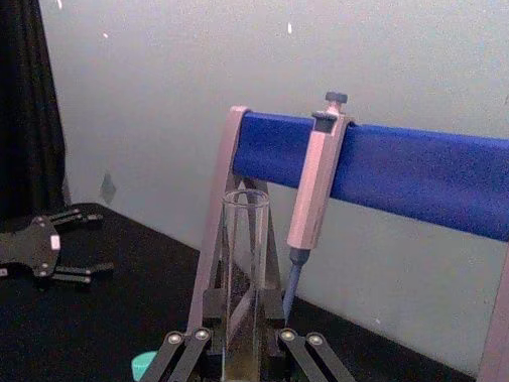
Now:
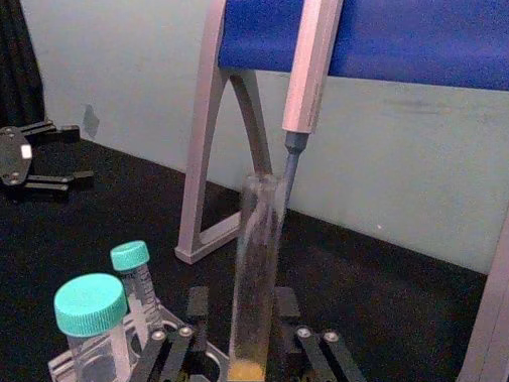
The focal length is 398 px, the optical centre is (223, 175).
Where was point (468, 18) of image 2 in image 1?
[449, 169]
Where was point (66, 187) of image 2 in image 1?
[89, 280]
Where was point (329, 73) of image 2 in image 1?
[330, 196]
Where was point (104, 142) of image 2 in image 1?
[120, 209]
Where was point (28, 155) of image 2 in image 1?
[57, 246]
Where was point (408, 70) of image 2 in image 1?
[400, 204]
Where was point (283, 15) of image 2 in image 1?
[292, 139]
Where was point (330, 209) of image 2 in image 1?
[332, 299]
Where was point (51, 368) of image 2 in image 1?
out of view
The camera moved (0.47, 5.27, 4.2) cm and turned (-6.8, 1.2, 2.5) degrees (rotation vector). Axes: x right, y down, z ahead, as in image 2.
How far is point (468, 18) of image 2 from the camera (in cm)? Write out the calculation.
Same point in image 1: (449, 169)
Lens distortion: small
Without the rotation = (449, 169) rotated by (6.8, -1.2, -2.5) degrees = (439, 112)
Parallax in y = 112 - 18 = 94 px
Pixels from centre = 112 - 175 = -63 px
Depth = (focal length * move down - pixels from centre * move ahead) / parallax = (398 * 5.27 - (-63) * 4.2) / 94 = (2097.46 - (-264.6)) / 94 = 2362.06 / 94 = 25.1 cm
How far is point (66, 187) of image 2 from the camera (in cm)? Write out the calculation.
Same point in image 1: (89, 280)
Lens distortion: small
Without the rotation = (89, 280) rotated by (6.8, -1.2, -2.5) degrees = (87, 237)
Parallax in y = 237 - 187 = 50 px
Pixels from centre = 237 - 175 = 62 px
Depth = (focal length * move down - pixels from centre * move ahead) / parallax = (398 * 5.27 - 62 * 4.2) / 50 = (2097.46 - 260.4) / 50 = 1837.06 / 50 = 36.7 cm
